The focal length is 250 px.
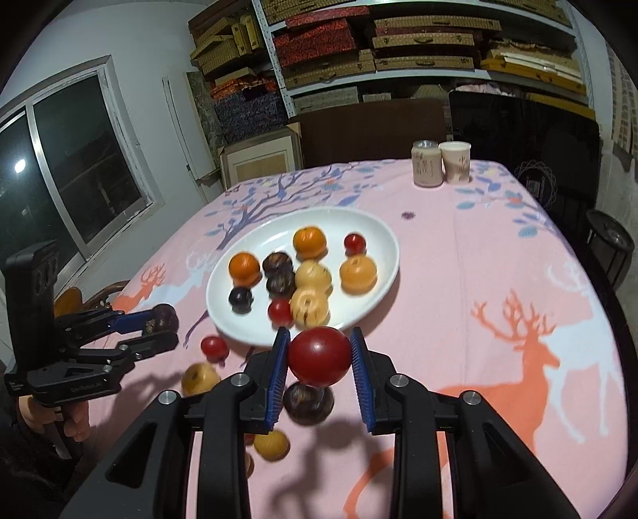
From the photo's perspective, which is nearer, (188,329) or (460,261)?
(460,261)

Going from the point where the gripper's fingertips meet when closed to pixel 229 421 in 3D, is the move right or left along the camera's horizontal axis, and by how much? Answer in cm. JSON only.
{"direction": "left", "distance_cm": 2.7}

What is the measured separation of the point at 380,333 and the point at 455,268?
133 mm

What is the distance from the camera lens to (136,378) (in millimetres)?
249

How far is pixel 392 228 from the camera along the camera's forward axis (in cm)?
37.9

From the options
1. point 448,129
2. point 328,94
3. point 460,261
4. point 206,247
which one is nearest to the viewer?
point 460,261

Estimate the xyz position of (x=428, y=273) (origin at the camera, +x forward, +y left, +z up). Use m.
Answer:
(0.285, -0.133, -0.001)

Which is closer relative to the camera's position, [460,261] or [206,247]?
[460,261]

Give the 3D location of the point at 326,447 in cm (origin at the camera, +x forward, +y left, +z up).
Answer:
(16.4, -0.5, -14.4)

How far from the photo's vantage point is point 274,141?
1349mm

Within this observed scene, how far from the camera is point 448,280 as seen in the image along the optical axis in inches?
10.48

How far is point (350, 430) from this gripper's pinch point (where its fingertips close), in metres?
0.11

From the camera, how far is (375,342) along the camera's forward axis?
9.21 inches

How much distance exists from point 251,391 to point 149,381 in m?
0.29

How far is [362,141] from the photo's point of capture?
4.034 feet

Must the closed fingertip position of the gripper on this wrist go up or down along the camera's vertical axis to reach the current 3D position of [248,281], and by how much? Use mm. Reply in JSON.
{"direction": "up", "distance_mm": 24}

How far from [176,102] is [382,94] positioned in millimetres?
1318

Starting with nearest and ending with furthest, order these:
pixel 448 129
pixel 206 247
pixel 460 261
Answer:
pixel 460 261, pixel 206 247, pixel 448 129

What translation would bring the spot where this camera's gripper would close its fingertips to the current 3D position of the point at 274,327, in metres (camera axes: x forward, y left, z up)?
(0.140, 0.054, -0.026)

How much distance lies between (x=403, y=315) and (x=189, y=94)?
1.89m

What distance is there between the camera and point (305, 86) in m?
1.12

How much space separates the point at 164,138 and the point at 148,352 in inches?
63.96

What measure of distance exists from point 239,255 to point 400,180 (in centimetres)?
38.8

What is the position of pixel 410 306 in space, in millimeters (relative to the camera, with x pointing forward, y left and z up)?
(255, -98, -37)

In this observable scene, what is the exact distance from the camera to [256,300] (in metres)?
0.31

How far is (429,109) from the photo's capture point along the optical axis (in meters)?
0.98

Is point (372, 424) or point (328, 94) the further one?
point (328, 94)
